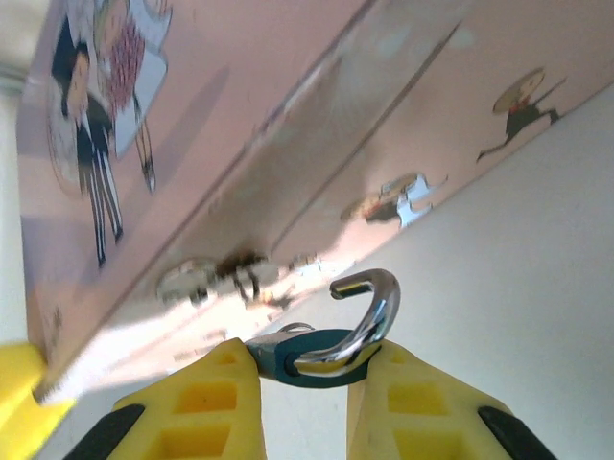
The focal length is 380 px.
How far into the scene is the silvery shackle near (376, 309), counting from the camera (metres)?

Approximately 0.076 metres

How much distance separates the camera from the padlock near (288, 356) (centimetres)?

Approximately 8.1 centimetres

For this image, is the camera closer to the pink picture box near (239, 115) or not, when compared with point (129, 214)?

Yes

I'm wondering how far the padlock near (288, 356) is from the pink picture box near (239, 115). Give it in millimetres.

Approximately 50 millimetres

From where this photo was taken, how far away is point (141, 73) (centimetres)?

Approximately 10.0 centimetres

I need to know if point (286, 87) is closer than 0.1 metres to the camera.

Yes

